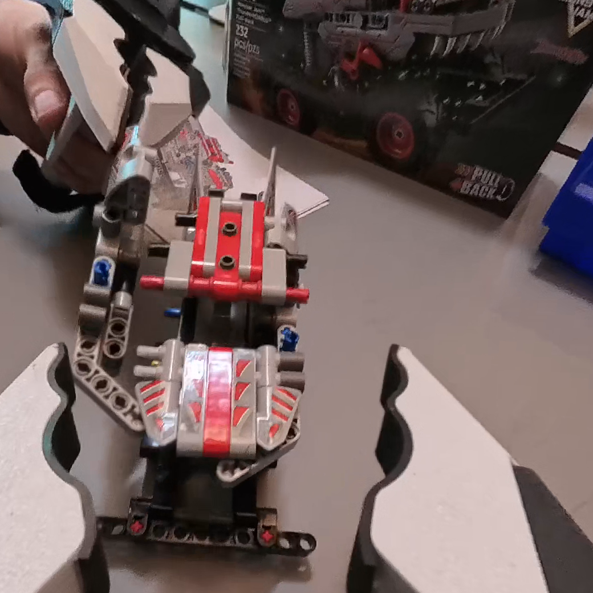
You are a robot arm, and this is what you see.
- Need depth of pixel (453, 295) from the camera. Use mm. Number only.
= 310
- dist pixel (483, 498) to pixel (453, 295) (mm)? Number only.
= 240
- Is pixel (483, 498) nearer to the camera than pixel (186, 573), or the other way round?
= pixel (483, 498)
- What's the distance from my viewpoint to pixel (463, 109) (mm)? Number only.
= 362
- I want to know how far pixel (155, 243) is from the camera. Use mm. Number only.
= 167
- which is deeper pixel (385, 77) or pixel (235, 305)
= pixel (385, 77)
